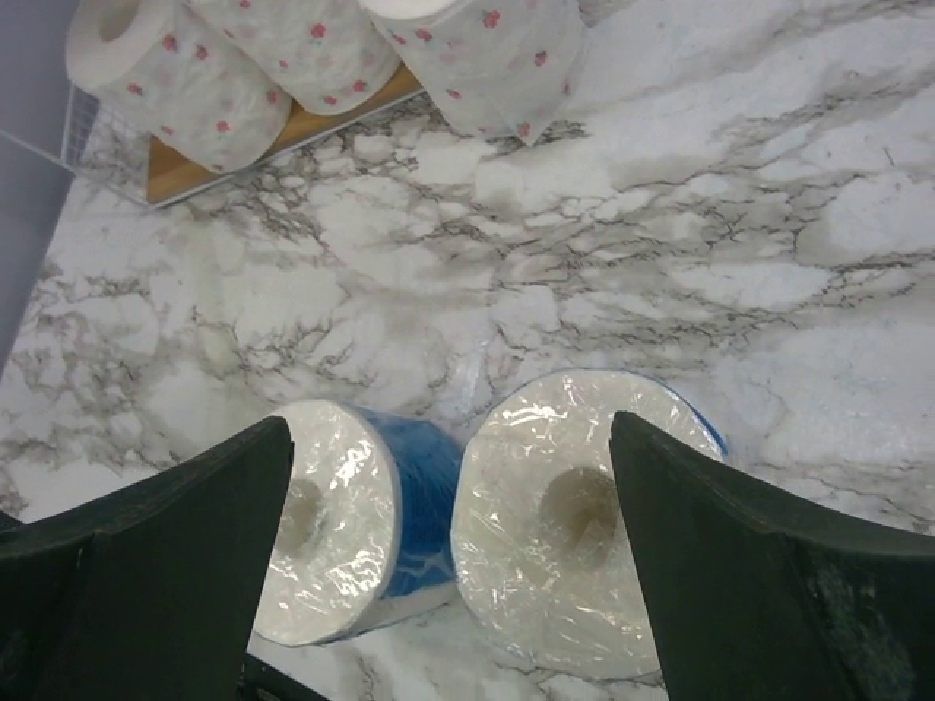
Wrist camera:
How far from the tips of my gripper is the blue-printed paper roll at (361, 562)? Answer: about 122 millimeters
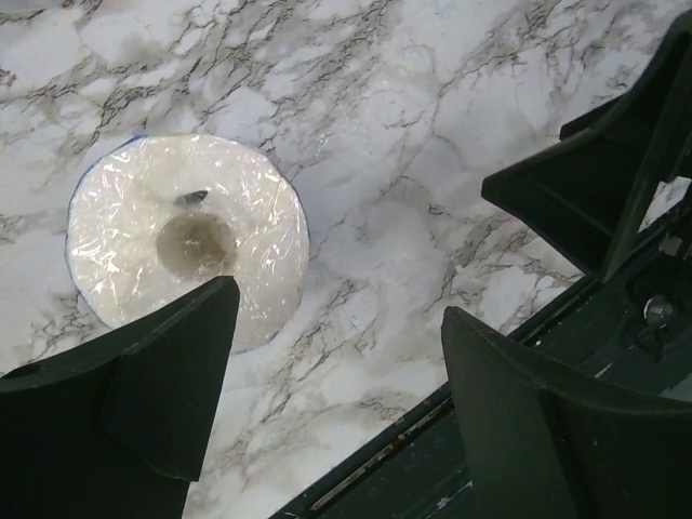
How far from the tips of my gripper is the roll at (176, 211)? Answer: about 97 millimeters
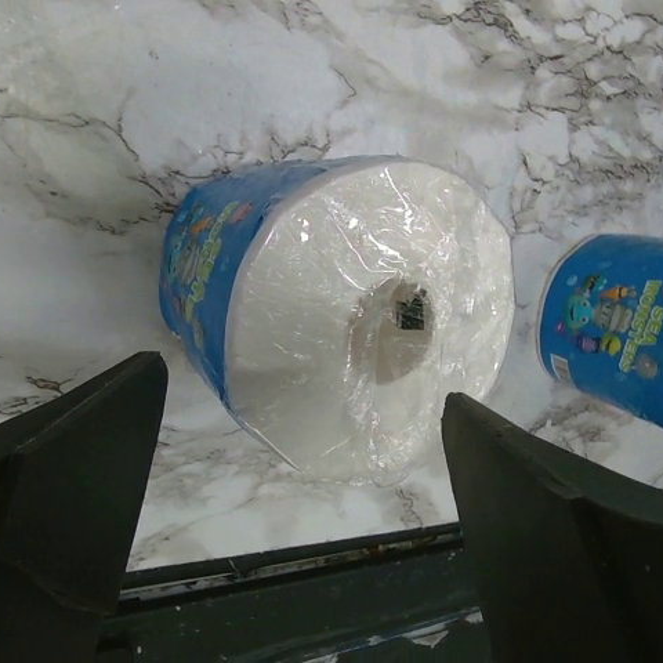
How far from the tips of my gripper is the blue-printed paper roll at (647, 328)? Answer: about 237 millimeters
